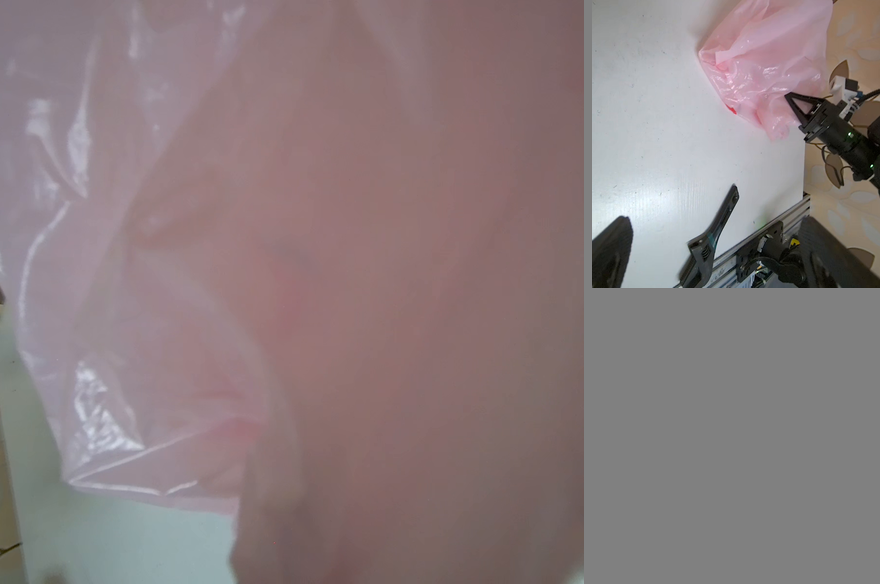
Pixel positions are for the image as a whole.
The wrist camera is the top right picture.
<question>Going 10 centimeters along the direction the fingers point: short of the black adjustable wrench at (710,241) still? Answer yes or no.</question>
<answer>Yes</answer>
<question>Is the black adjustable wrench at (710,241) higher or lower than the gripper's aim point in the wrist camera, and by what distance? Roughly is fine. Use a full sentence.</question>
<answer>In the gripper's frame, the black adjustable wrench at (710,241) sits relative to its pointing line, up or down, at 27 centimeters down.</answer>
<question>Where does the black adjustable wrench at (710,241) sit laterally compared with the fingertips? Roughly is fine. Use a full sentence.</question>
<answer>The left/right gap between the gripper fingers and the black adjustable wrench at (710,241) measures 1 centimeter to the left.</answer>
